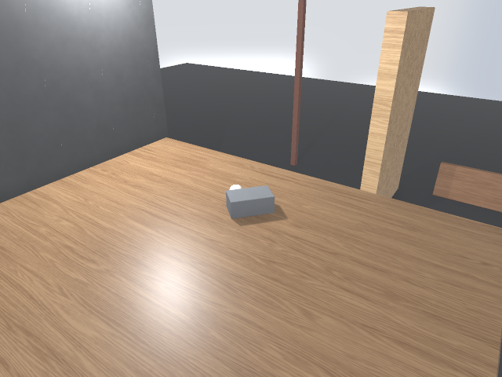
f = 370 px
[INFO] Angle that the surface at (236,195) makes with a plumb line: 90 deg
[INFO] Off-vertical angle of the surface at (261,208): 0 deg
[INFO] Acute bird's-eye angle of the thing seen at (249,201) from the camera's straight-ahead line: 76 deg
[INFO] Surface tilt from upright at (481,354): 90 deg
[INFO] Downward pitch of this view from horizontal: 28 deg
